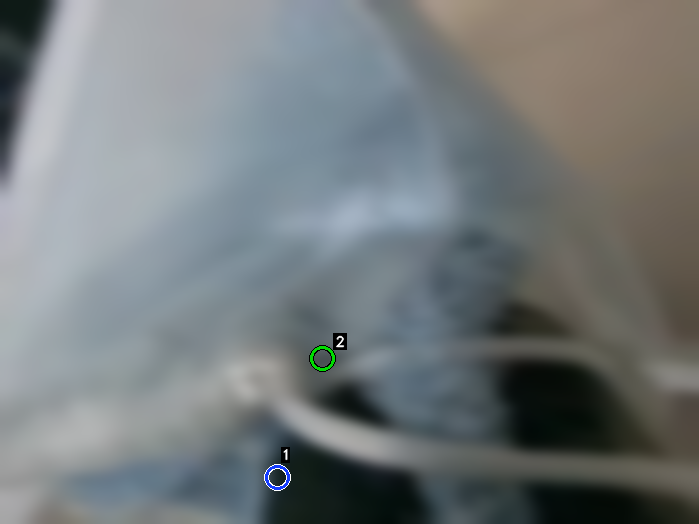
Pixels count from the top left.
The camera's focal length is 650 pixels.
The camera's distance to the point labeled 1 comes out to 6.3 cm.
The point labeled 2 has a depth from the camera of 7.0 cm.
